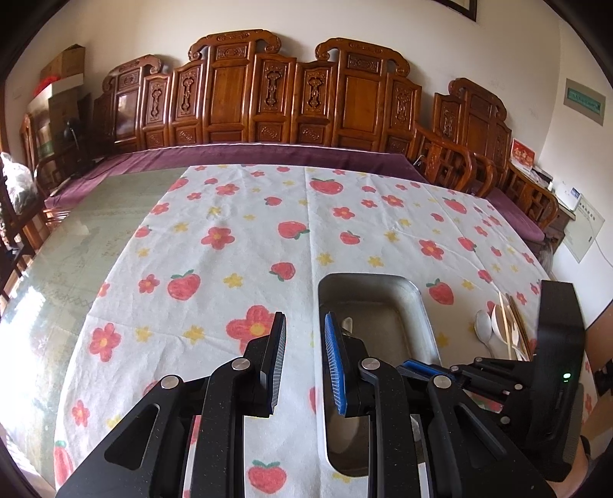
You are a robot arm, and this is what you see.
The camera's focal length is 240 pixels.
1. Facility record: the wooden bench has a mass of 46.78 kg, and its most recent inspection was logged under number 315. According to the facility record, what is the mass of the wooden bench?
The recorded mass of the wooden bench is 46.78 kg.
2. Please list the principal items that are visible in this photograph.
The visible items include a patterned tablecloth, a grey tray, spoons, chopsticks, a carved wooden bench, cardboard boxes and black robotic gripper parts.
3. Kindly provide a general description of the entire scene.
The photograph shows an indoor room with a table covered by a white cloth printed with strawberries and flowers, on which a grey tray and some utensils rest. Behind the table stands a long, ornately carved wooden bench with purple seating against a pale wall. Black robotic gripper components occupy the foreground.
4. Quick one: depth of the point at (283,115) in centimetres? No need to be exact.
105 centimeters
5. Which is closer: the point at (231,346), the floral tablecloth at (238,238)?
the point at (231,346)
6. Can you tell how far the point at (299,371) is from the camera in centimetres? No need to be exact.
23 centimeters
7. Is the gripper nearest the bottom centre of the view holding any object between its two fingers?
No, the two fingers are apart and no object is held between them.
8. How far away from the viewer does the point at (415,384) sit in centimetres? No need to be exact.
7 centimeters
